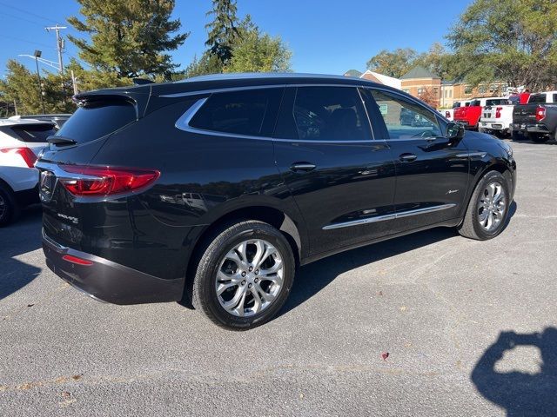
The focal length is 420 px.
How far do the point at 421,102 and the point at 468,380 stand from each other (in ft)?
9.41

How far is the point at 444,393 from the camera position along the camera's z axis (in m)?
2.49

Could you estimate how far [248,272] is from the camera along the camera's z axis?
3.15 m

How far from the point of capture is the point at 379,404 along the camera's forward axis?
2.42m

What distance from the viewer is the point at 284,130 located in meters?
3.32

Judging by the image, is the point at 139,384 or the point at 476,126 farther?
the point at 476,126

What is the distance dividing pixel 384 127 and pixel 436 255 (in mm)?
1644

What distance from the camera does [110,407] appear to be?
7.95ft

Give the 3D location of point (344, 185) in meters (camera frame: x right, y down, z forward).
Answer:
(0.55, -0.19, 3.55)

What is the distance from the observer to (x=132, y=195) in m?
2.62

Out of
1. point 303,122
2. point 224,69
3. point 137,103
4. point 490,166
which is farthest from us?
point 224,69

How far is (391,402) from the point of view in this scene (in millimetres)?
2430

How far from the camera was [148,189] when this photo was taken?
2.65m

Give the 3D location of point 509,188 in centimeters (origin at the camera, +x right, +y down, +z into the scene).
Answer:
(285, -24, 524)

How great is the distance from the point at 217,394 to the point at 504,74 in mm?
44343

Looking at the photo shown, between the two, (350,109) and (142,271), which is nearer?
(142,271)

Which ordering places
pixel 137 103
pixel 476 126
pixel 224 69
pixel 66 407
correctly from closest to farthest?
pixel 66 407 → pixel 137 103 → pixel 476 126 → pixel 224 69

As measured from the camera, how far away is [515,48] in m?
36.7

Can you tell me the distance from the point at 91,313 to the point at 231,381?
60.7 inches

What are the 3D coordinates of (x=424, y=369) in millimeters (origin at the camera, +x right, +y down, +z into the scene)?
(935, 1035, 2725)

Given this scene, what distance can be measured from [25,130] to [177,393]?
588 cm

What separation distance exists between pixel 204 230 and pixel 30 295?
2146mm

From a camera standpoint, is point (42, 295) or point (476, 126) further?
point (476, 126)
